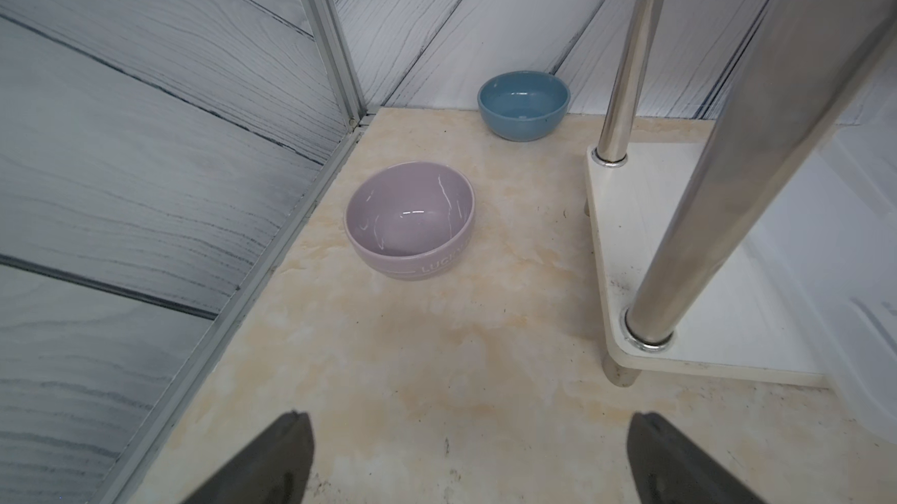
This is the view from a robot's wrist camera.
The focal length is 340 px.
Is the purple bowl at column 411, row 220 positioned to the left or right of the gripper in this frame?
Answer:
left
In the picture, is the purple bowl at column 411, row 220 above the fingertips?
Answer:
yes
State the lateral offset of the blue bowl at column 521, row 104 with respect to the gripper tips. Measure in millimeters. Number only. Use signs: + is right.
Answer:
87
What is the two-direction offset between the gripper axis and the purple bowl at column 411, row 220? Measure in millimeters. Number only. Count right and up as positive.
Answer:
-47, -58
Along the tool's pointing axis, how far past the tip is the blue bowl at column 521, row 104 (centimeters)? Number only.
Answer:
43.3
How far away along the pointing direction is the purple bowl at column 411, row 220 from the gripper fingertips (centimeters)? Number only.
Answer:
24.1
